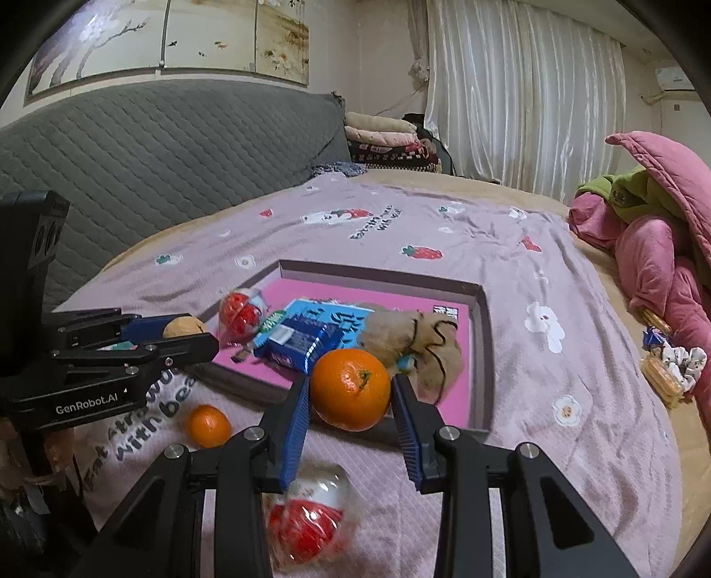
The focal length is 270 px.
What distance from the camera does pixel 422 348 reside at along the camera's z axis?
0.190m

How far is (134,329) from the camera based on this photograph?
14.3 cm

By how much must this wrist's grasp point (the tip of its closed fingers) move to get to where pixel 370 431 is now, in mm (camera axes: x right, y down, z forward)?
(11, 49, 52)

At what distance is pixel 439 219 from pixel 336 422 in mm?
632

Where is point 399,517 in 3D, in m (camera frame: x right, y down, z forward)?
(0.030, 0.133, 0.138)

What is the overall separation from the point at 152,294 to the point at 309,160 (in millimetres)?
1220

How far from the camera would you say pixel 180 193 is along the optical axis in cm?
69.5

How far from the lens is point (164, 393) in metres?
0.218

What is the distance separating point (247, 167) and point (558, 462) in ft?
3.995

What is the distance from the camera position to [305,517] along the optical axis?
10.7cm

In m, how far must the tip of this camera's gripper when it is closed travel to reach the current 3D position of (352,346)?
0.145

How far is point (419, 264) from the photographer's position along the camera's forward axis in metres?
0.449

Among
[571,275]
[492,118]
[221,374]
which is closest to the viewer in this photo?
[221,374]

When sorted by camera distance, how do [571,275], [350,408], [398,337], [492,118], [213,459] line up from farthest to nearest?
[492,118], [571,275], [398,337], [350,408], [213,459]

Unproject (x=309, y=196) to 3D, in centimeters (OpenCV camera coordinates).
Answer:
(-14.0, -37.5, 83.1)

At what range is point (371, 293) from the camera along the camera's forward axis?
36.7 centimetres

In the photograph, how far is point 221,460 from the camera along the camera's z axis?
63 mm

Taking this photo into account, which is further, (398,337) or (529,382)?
(529,382)

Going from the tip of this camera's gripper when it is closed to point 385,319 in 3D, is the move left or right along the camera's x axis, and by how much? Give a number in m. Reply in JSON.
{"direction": "right", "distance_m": 0.023}

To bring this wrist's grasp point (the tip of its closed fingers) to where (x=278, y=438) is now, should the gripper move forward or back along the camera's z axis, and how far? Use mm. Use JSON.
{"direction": "back", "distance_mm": 52}

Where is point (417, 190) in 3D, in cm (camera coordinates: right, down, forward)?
(23.3, -43.6, 90.0)

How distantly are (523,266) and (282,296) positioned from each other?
1.400ft

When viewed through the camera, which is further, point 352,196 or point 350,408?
point 352,196

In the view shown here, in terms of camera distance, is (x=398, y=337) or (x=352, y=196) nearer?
(x=398, y=337)

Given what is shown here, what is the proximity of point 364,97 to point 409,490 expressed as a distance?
119.02 inches

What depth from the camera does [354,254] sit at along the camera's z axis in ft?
1.593

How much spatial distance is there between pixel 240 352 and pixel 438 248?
0.406m
